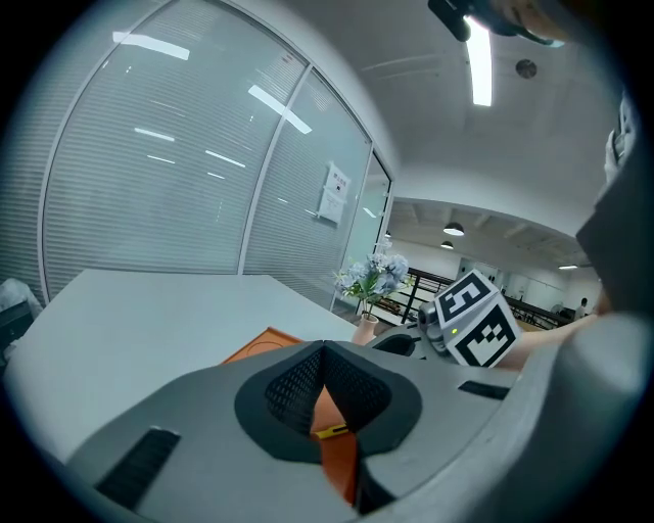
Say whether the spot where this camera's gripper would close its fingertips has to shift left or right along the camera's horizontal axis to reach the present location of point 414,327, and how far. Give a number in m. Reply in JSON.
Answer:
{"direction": "right", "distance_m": 0.113}

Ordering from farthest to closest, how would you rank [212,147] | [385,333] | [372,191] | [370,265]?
[372,191] → [212,147] → [370,265] → [385,333]

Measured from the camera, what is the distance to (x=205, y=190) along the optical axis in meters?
0.608

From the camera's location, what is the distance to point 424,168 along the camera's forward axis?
2148mm

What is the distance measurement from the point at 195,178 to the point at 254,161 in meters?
0.339

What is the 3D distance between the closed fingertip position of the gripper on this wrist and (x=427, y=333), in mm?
112

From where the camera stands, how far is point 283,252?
1098 millimetres

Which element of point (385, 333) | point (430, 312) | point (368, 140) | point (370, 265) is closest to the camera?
point (430, 312)

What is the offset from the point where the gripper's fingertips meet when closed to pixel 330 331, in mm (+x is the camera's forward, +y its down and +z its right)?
(414, 198, 2)

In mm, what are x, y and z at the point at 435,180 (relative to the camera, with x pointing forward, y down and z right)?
(2043, -1327, 1759)

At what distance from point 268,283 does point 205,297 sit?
0.372m

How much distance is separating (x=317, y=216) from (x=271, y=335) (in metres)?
1.086

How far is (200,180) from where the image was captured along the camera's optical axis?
574mm

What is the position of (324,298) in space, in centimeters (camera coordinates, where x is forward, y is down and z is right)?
(163.9, 40.4, -3.6)

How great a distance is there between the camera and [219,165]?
0.617 meters

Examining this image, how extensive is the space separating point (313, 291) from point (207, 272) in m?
0.939

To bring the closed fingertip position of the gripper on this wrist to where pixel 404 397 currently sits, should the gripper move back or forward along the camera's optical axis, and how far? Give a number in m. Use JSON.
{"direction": "back", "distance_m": 0.058}

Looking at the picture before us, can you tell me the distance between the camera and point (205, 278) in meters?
0.634

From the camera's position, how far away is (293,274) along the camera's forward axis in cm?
122.4

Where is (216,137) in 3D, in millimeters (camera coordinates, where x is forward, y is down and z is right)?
(548, -627, -562)

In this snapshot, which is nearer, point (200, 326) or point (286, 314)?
point (200, 326)

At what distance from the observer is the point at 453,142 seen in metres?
1.826

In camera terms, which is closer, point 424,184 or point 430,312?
point 430,312

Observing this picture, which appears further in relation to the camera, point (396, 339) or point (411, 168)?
point (411, 168)

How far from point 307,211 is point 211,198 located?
679 mm

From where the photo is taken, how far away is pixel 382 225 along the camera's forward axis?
242.7 cm

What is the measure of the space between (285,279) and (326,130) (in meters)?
1.279
